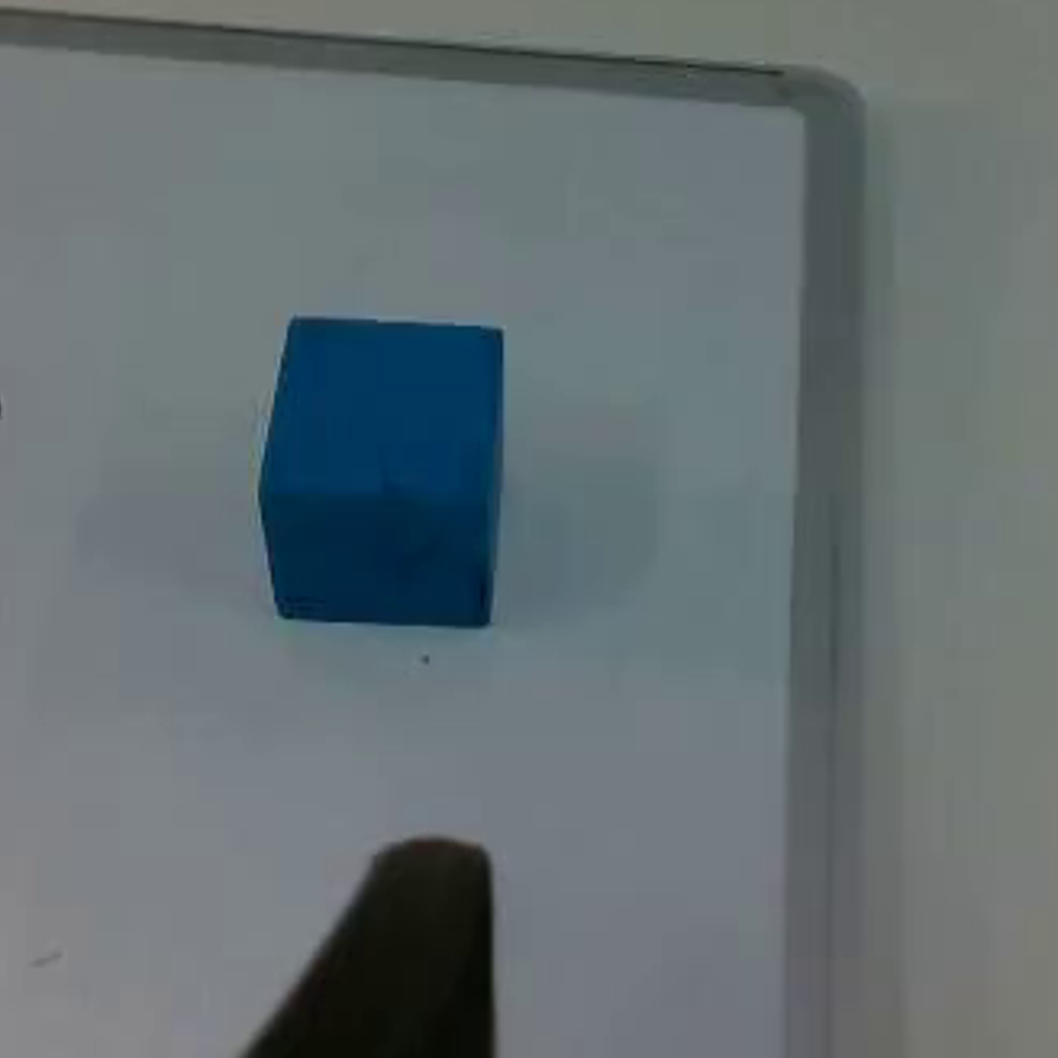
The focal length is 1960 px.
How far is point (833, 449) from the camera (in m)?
0.49
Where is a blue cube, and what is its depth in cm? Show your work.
Position in the image: (382, 475)
Edges: (372, 624), (388, 324)
Span in pixels = √((388 - 372)² + (624 - 324)²) = 300 px
True span ≈ 6.9 cm
Distance from the camera = focal length · true span / span in pixels = 1960 · 6.9 / 300 = 45.1 cm
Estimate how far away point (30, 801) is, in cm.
42.1
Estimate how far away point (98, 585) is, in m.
0.46
